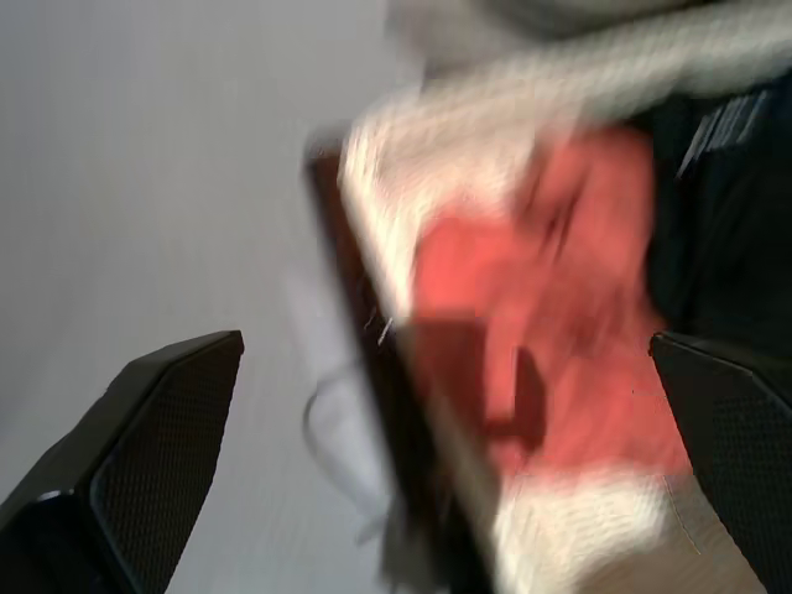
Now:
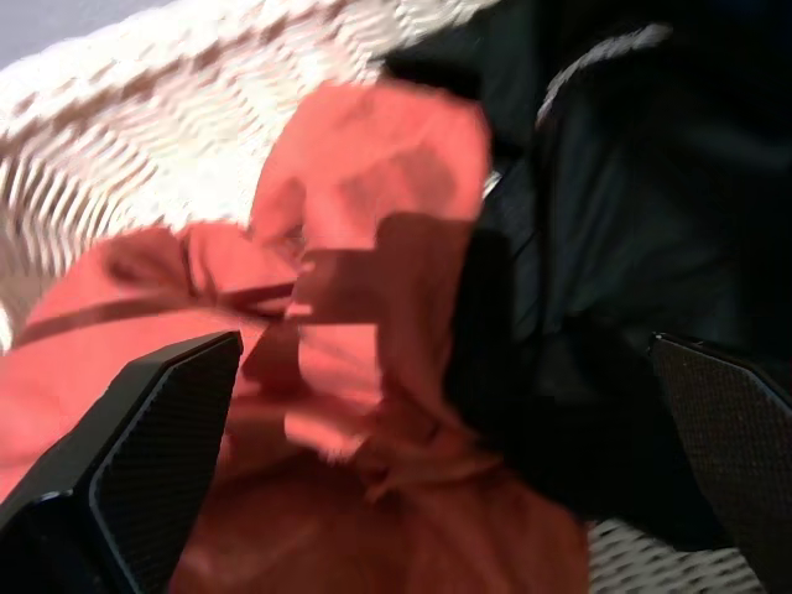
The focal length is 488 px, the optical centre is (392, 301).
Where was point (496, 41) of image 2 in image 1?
[667, 99]
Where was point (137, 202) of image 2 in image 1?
[442, 174]
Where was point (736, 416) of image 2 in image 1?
on the gripper
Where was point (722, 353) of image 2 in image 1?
on the gripper
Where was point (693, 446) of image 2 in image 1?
on the gripper
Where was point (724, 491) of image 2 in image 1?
on the gripper
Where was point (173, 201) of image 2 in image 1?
[459, 176]
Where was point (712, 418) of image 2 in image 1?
on the gripper
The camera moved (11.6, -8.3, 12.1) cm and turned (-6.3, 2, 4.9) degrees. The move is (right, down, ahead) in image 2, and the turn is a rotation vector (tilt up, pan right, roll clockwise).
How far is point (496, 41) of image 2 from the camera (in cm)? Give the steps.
Match in image 1: (667, 99)
Lens distortion: small
Corrected for the turn = (667, 99) rotated by (6.3, -2, -4.9) degrees = (639, 14)
Disparity in x = 639 - 496 = 143 px
Pixels from centre = 639 - 392 = 247 px
Depth = (focal length · move right - pixels from centre · move ahead) / disparity = (488 · 11.6 - 247 · 12.1) / 143 = (5660.8 - 2988.7) / 143 = 2672.1 / 143 = 18.7 cm
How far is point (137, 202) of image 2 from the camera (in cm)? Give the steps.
Match in image 1: (442, 174)
Lens distortion: small
Corrected for the turn = (442, 174) rotated by (6.3, -2, -4.9) degrees = (413, 112)
Disparity in x = 413 - 137 = 276 px
Pixels from centre = 413 - 392 = 21 px
Depth = (focal length · move right - pixels from centre · move ahead) / disparity = (488 · 11.6 - 21 · 12.1) / 276 = (5660.8 - 254.1) / 276 = 5406.7 / 276 = 19.6 cm
